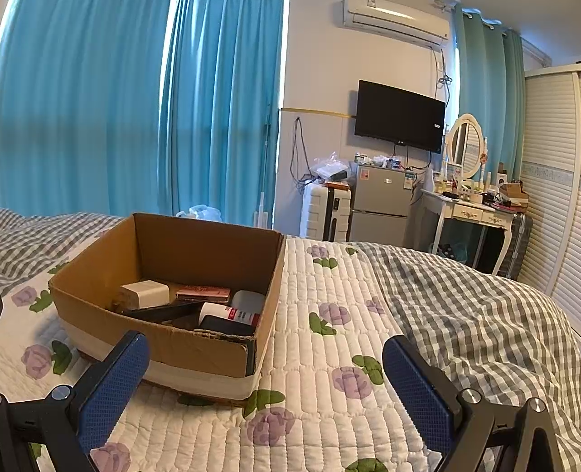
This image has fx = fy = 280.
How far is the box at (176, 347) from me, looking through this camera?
Roughly 19.3 cm
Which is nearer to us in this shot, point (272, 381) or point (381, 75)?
Point (272, 381)
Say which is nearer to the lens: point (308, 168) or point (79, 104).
Point (79, 104)
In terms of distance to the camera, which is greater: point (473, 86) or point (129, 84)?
Point (473, 86)
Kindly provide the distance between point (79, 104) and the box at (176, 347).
Roughly 143.8 cm
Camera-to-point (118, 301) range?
Roughly 32.4 cm
